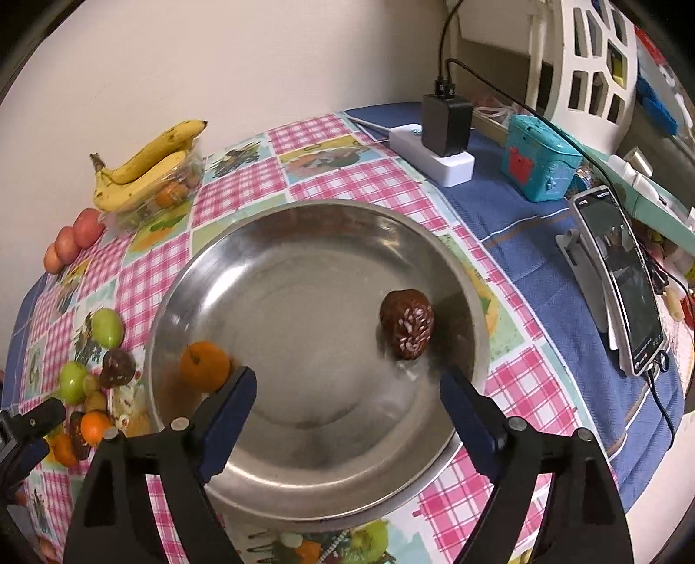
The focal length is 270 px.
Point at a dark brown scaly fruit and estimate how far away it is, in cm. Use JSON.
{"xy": [407, 323], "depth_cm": 15.3}
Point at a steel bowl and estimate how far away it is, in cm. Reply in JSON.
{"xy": [304, 226], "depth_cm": 22.3}
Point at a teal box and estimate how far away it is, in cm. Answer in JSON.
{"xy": [539, 159], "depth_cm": 19.7}
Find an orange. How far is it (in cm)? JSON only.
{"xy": [204, 365], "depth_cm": 15.5}
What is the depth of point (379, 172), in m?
0.267
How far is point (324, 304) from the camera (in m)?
0.201
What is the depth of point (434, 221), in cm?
23.0
